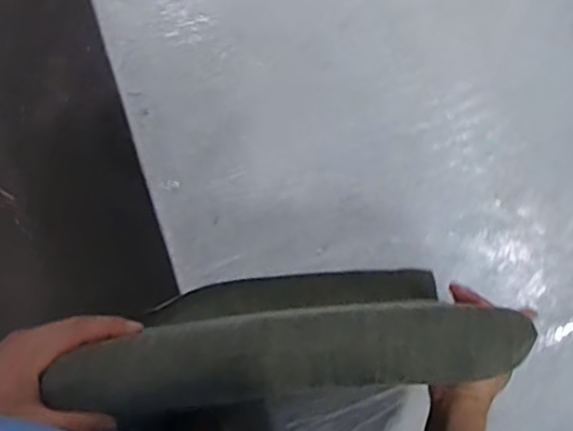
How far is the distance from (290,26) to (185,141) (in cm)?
25.9

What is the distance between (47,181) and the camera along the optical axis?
5.518 feet

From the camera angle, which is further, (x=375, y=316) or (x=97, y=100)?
(x=97, y=100)

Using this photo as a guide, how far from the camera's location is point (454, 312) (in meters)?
0.50

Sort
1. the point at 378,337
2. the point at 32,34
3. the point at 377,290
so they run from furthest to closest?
the point at 32,34 → the point at 377,290 → the point at 378,337

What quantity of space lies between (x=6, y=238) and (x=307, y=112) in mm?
1063

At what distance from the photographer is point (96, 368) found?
1.623 feet

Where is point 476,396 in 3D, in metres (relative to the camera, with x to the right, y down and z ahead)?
(0.195, 0.186, 0.630)

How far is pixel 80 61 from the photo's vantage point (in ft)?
5.49

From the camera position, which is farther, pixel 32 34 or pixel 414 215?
pixel 32 34

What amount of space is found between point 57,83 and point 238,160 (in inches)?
37.59

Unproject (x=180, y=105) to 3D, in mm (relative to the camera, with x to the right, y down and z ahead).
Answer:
(-167, -172, 969)

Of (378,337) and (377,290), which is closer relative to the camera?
(378,337)

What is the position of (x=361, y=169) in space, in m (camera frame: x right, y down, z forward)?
(0.114, -0.071, 0.941)

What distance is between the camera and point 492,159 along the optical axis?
95.0cm

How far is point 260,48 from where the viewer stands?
99.7 cm

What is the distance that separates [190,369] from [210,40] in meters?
0.67

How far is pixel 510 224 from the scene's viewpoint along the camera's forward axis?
3.017 feet

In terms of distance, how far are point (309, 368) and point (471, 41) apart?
2.338ft

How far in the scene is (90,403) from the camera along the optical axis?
48.6 cm

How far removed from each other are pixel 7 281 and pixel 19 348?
1.25m

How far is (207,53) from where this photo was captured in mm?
1003

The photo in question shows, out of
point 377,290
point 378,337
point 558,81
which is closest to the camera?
point 378,337
